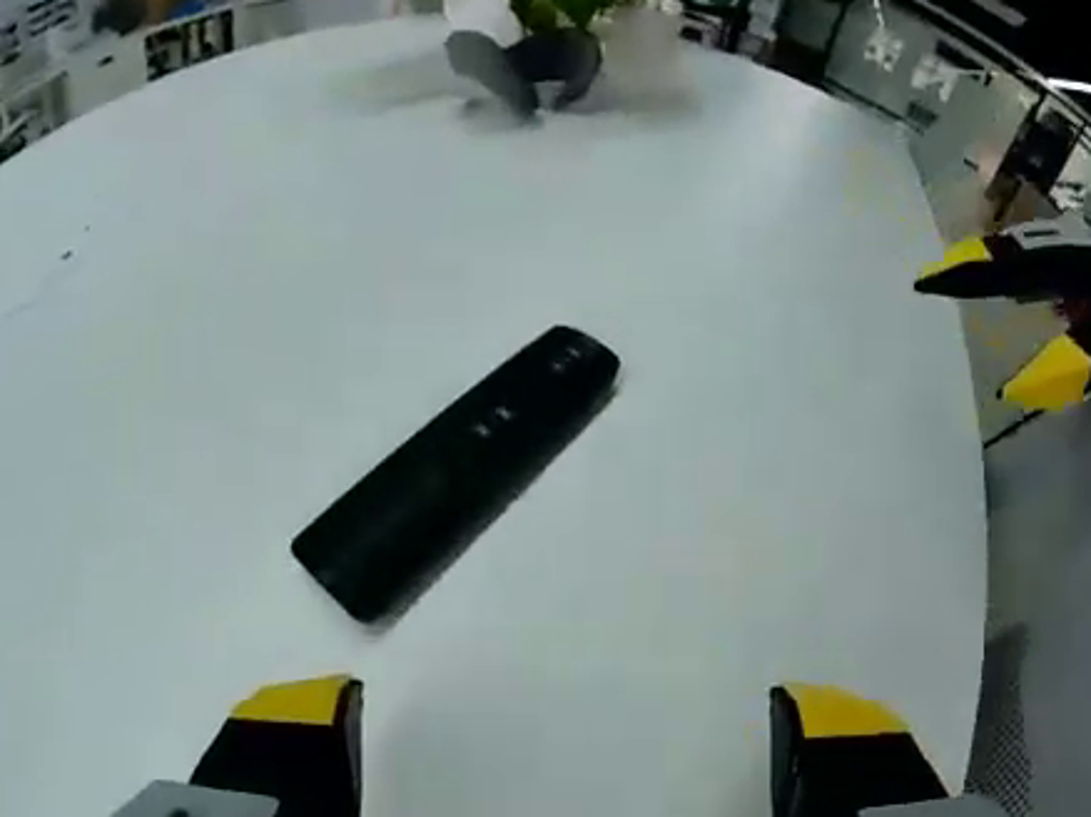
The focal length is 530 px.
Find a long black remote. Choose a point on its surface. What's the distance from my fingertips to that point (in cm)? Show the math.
Where the fingertips would meet: at (561, 625), depth: about 12.4 cm
Long black remote: at (437, 491), depth: about 17.2 cm
Forward = object depth - fingertip depth = 17.2 - 12.4 = 4.8 cm
Right of the fingertips: about -4.3 cm
Down from the fingertips: about -2.7 cm
Distance = sqrt(forward^2 + right^2 + down^2) = sqrt(4.8^2 + (-4.3)^2 + (-2.7)^2) = 7.0 cm
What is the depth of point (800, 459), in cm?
23.0
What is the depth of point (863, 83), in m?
3.683
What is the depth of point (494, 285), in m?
0.267
